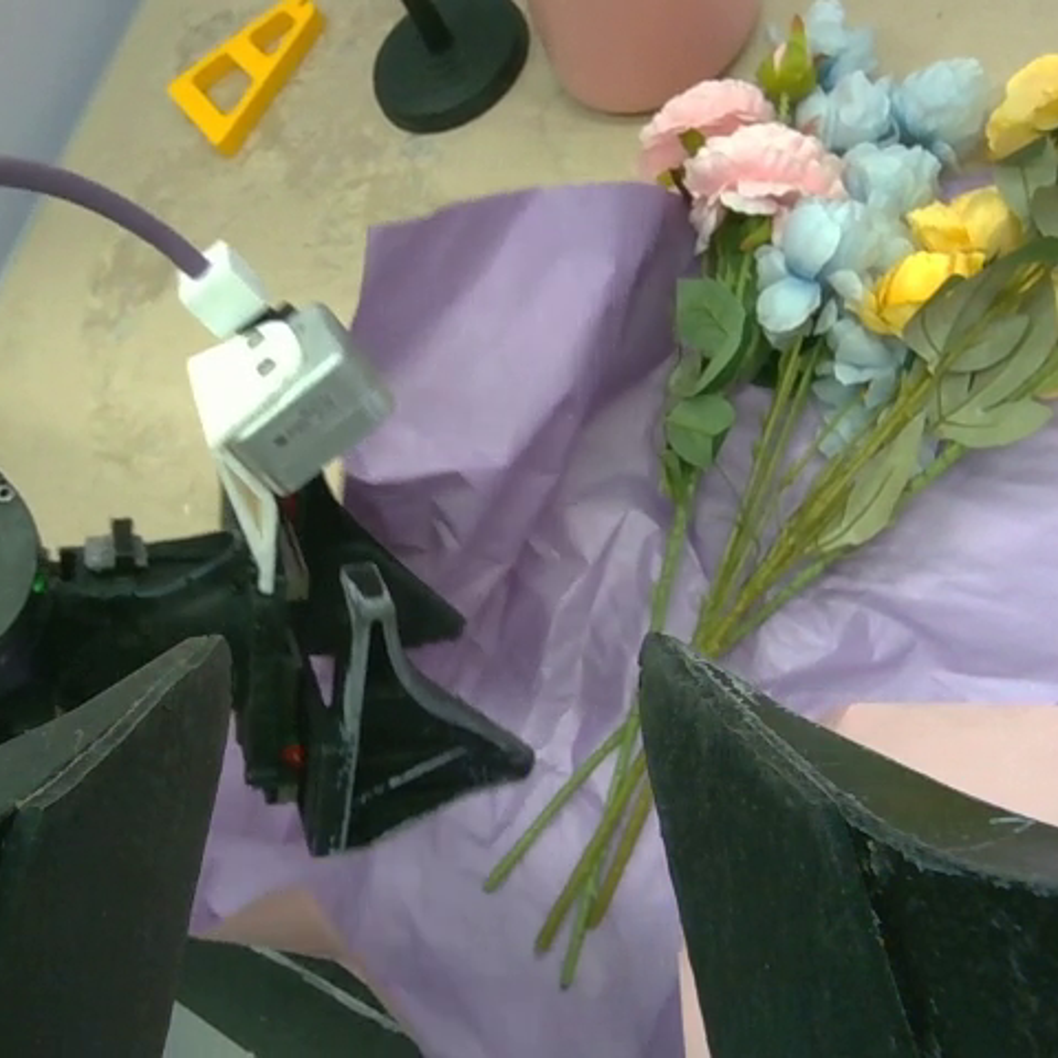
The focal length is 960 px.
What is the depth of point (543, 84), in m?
0.603
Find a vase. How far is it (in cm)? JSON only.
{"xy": [635, 49], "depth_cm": 51.3}
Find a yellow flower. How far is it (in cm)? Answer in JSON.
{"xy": [909, 285], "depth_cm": 40.3}
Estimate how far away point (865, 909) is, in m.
0.071
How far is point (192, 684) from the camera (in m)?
0.126
